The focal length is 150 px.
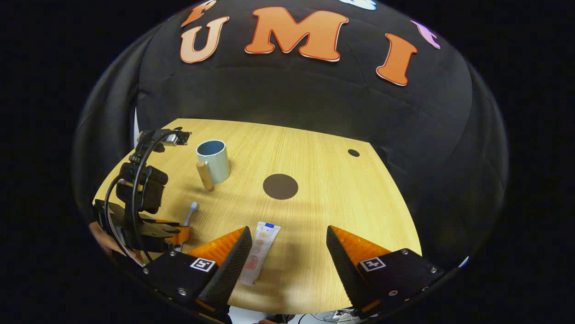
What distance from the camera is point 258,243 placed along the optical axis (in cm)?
22.7

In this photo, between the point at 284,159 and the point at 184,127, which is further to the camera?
the point at 184,127

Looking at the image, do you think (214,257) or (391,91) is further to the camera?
(391,91)

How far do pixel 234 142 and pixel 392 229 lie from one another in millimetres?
598

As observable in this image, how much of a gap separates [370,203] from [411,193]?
0.631m

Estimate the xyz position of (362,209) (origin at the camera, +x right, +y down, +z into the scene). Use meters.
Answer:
(0.191, 0.136, 0.322)

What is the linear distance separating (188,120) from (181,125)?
0.215 ft

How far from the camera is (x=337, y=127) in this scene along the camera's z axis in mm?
641

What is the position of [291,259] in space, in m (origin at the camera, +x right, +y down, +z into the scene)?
(0.007, 0.197, 0.208)

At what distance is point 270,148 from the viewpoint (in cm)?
50.5

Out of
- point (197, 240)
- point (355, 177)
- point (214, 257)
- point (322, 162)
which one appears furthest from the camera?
point (322, 162)

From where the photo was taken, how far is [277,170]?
0.412m

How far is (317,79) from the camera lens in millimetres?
487

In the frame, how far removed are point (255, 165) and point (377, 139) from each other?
0.614m

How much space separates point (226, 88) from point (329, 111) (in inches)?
18.81

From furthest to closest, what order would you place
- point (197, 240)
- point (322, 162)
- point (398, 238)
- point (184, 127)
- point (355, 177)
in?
point (184, 127)
point (322, 162)
point (355, 177)
point (398, 238)
point (197, 240)

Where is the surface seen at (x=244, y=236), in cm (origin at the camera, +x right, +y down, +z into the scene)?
(-4.1, 8.0, 11.9)

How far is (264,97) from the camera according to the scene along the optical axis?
1.903 ft

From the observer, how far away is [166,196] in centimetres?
26.8

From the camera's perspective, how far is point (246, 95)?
57.7cm

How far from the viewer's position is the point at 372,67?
392 millimetres

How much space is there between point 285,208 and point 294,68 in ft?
1.807
